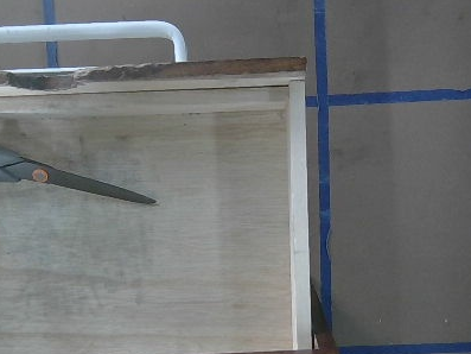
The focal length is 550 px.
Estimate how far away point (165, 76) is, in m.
0.33
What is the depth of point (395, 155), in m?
0.50
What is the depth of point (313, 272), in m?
0.52
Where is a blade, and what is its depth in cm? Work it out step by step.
Location: (23, 171)
Opposite edges: (10, 166), (139, 193)
Span in pixels = sqrt((139 - 10)^2 + (193 - 166)^2) = 132 px
Real span ≈ 8.8 cm
Depth = focal length * real span / span in pixels = 550 * 8.8 / 132 = 36.7 cm
